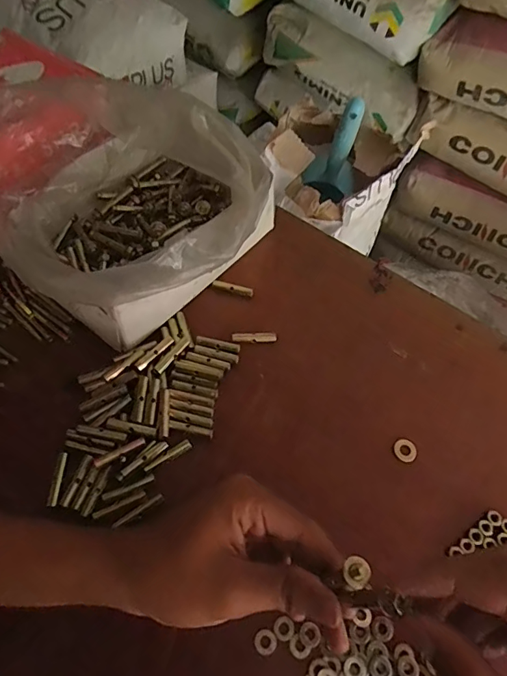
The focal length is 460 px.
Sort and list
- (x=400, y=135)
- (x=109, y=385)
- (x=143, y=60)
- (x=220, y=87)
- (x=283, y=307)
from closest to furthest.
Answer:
(x=109, y=385)
(x=283, y=307)
(x=143, y=60)
(x=400, y=135)
(x=220, y=87)

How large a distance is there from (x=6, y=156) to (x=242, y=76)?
842 millimetres

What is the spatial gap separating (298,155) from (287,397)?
390mm

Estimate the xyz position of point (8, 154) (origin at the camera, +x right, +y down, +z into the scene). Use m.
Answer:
(-0.194, -0.145, 0.360)

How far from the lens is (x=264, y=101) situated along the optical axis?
1.037 meters

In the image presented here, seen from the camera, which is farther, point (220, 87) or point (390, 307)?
point (220, 87)

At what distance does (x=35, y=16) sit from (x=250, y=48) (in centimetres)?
43.7

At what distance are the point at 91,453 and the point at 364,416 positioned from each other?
208 millimetres

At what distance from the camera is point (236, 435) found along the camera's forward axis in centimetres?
34.0

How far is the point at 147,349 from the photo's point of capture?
36.0 centimetres

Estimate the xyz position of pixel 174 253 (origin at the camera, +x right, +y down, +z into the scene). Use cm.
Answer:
(-5.0, -5.3, 28.8)

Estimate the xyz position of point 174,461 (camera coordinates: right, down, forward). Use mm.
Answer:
(-56, 88, 326)

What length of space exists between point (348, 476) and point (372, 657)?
11.1 centimetres

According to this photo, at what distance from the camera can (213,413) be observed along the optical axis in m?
0.345

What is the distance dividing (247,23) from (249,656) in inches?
43.08

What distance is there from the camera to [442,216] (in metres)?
0.966

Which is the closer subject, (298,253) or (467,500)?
(467,500)

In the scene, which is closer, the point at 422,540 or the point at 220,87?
the point at 422,540

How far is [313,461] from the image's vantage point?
0.342m

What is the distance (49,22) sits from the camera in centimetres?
76.6

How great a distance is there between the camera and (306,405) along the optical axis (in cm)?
36.2

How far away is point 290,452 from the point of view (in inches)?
13.51

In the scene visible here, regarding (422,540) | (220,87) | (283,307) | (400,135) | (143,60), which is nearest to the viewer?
(422,540)
